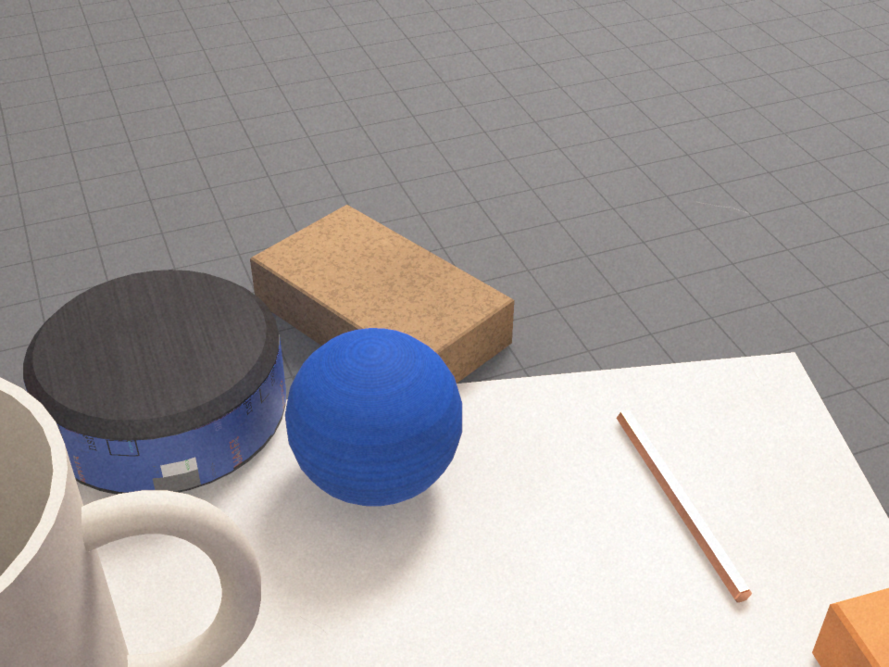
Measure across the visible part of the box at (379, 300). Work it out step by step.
Physical size ≈ 9.5 cm
Edges: (277, 242), (486, 361)
Size in the image = sqrt((486 - 277)^2 + (361 - 242)^2) = 241 px
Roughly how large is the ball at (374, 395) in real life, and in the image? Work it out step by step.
Physical size ≈ 5.5 cm
Edges: (374, 328), (374, 505)
Size in the image = 505 - 328 = 177 px
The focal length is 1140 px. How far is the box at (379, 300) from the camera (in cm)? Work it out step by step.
Distance = focal length * physical size / size in the image = 1140 * 9.5 / 241 = 44.9 cm
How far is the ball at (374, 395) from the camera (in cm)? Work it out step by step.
Distance = focal length * physical size / size in the image = 1140 * 5.5 / 177 = 35.4 cm
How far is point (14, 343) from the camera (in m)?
0.435
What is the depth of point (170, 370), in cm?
37.0
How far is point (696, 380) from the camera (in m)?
0.419
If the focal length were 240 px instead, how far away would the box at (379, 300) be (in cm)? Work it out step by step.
Distance = focal length * physical size / size in the image = 240 * 9.5 / 241 = 9.5 cm
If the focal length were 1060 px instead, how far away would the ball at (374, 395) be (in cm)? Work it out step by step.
Distance = focal length * physical size / size in the image = 1060 * 5.5 / 177 = 32.9 cm
